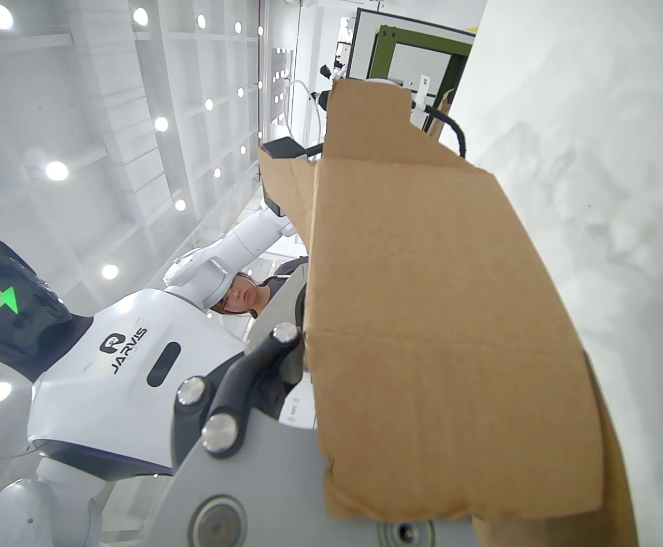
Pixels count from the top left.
How far does the point at (135, 118) lie from the point of view of this shot?

Roughly 12.7 feet from the viewpoint.

Depth estimate for the point at (141, 43), please.

Somewhere near 11.9 feet.

Judging from the image, how far is the point at (170, 83) from the point at (213, 396)?

Roughly 19.2 feet in a straight line.

Checking: how far is the point at (67, 130) from my camera right now?

Estimated at 10.3 feet.

Give the depth of the point at (269, 25) relative to the camera.

19.0 feet.

